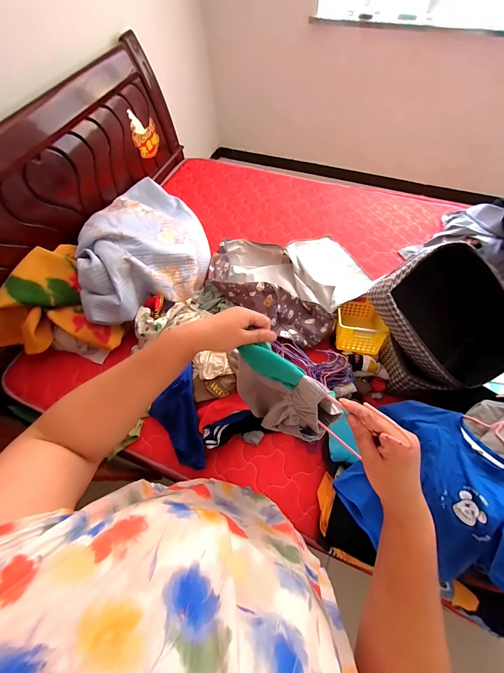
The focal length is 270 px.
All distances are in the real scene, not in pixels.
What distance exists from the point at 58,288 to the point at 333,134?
2407 millimetres

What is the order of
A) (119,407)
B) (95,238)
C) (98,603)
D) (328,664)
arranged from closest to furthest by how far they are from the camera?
1. (98,603)
2. (328,664)
3. (119,407)
4. (95,238)

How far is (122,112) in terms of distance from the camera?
1292 mm

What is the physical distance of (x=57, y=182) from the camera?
1151mm

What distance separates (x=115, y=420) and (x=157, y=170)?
170.8 centimetres

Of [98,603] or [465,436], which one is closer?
[98,603]

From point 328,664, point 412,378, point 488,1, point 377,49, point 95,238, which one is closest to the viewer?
point 328,664

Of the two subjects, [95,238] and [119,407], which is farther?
[95,238]

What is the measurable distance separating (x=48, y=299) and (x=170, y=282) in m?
0.470

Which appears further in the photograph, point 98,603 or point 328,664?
point 328,664

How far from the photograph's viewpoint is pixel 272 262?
1.383 meters

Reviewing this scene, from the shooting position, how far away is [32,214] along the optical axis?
110.1cm

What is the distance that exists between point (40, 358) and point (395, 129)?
2774mm

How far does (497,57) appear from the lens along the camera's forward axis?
5.211 feet

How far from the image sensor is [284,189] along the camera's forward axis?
1.639 metres

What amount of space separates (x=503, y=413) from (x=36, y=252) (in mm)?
1683

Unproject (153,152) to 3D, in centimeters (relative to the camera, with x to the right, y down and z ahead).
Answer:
(-55.8, -104.3, 151.6)

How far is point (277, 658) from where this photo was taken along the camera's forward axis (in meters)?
0.200

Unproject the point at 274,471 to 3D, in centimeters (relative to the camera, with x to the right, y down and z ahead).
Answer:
(8.0, 47.0, 93.1)

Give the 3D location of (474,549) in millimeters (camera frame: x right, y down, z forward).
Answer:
(473, 451, 567)

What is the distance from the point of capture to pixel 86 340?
3.695 feet

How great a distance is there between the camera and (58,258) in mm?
1190

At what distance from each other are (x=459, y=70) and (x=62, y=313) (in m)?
2.709
